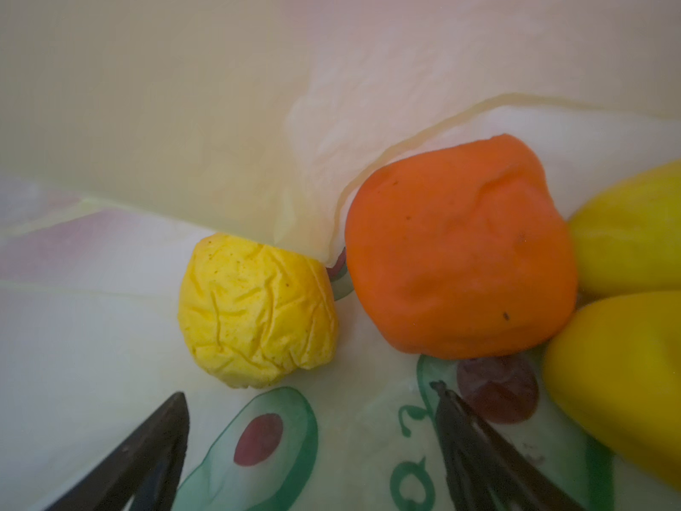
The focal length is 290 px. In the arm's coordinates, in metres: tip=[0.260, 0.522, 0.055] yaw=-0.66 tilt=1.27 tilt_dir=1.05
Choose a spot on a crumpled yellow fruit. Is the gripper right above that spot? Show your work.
Crumpled yellow fruit: pixel (256, 310)
Where the gripper would land: (345, 434)
Gap right in the picture: about -0.013 m
Gap up in the picture: about 0.029 m
Picture right, in the arm's axes = (cos(yaw), sin(yaw)) = (cos(-0.66), sin(-0.66)) = (0.790, -0.613)
Picture up, in the arm's axes = (-sin(yaw), cos(yaw)) = (0.613, 0.790)
Move = gap right * picture right + gap up * picture up = -0.013 * (0.790, -0.613) + 0.029 * (0.613, 0.790) = (0.008, 0.031) m
Goal = tip + move = (0.260, 0.522) + (0.008, 0.031) = (0.268, 0.553) m
Length of the move = sqrt(0.008^2 + 0.031^2) = 0.032 m
Lined up (within 0.02 m)? 0.032 >= 0.02, so no
